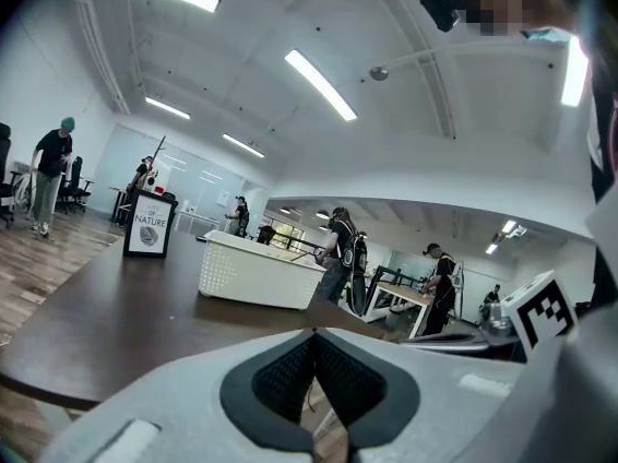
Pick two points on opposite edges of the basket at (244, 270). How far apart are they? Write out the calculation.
Real size ~ 31.9 cm
Edge pixels: (203, 261), (319, 281)
Apparent size = sqrt((319 - 203)**2 + (281 - 261)**2) = 118 px
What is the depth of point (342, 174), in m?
3.509
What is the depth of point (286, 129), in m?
3.591
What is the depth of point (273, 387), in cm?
6.3
